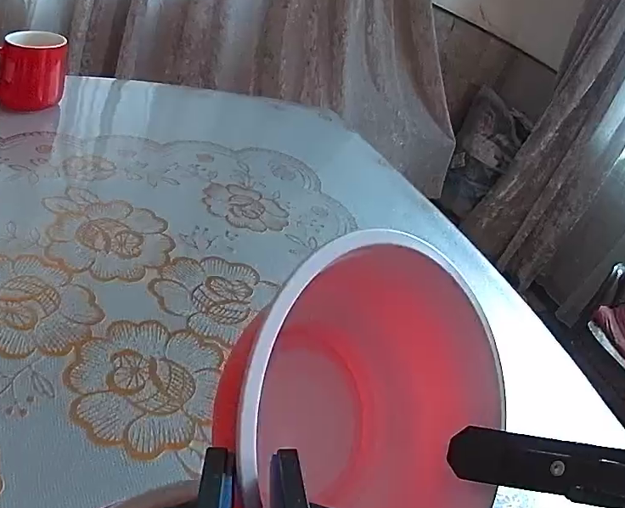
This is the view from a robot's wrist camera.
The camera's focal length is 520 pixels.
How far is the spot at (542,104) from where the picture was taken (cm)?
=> I'd estimate 255.1 centimeters.
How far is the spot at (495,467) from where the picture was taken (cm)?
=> I'd estimate 15.7 centimeters.
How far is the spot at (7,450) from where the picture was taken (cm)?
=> I'd estimate 23.4 centimeters.
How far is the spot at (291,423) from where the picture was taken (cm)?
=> I'd estimate 16.5 centimeters.
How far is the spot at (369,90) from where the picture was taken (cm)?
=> I'd estimate 186.3 centimeters.
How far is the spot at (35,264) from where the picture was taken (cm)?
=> I'd estimate 35.7 centimeters.
